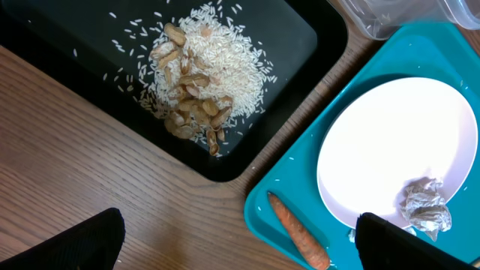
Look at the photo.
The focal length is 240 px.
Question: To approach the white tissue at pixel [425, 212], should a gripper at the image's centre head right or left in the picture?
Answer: right

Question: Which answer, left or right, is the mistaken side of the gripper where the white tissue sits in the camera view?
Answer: left

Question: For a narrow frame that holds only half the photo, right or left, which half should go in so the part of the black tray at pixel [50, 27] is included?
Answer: left

